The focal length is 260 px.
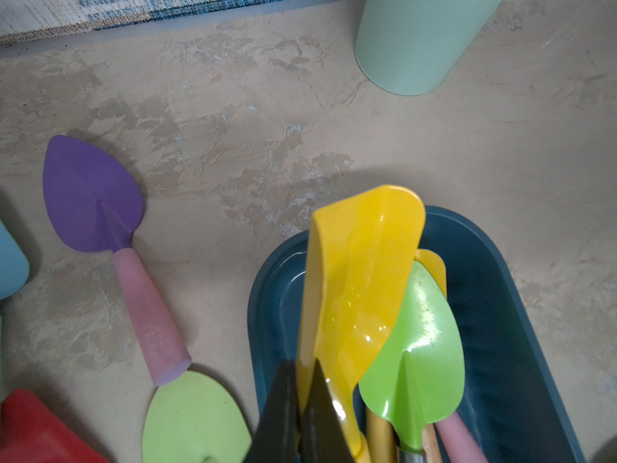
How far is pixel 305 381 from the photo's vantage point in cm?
7.6

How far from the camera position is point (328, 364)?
0.300 ft

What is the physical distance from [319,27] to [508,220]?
0.885 ft

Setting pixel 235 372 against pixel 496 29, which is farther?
pixel 496 29

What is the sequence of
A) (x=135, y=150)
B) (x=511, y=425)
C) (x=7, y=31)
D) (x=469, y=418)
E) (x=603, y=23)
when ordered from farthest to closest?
(x=603, y=23) → (x=7, y=31) → (x=135, y=150) → (x=469, y=418) → (x=511, y=425)

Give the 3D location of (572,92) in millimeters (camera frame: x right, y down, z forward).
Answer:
(287, -141, 287)

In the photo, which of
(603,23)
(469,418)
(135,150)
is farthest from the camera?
(603,23)

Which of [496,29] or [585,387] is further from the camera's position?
[496,29]

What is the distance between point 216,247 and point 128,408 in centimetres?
12.4

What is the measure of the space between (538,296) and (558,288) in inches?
0.83

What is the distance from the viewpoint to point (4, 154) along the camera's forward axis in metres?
0.220

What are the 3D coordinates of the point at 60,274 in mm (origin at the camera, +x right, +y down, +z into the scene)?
(-200, 32, 202)

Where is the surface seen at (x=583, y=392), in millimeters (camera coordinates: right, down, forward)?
(220, 120, 218)

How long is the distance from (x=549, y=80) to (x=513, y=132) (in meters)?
0.084

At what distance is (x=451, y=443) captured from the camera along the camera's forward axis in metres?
0.177

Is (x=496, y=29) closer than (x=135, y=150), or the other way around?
(x=135, y=150)

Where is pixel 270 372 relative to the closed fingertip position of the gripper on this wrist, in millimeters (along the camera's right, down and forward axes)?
(-21, 33, 64)

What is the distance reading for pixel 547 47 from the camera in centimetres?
30.0

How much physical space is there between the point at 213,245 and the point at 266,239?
0.045 meters

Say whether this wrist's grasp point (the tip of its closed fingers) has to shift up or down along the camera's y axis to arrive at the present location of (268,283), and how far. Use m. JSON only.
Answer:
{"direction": "up", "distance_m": 0.019}

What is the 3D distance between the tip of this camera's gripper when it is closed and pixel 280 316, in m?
0.112

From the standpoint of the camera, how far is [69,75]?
9.61 inches

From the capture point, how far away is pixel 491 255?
0.165 m

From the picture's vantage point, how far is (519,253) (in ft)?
0.785

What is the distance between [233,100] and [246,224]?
0.120 m

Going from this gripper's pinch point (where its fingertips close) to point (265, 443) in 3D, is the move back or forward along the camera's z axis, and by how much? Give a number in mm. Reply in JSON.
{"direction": "back", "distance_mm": 36}

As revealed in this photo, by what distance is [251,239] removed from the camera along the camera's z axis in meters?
0.222
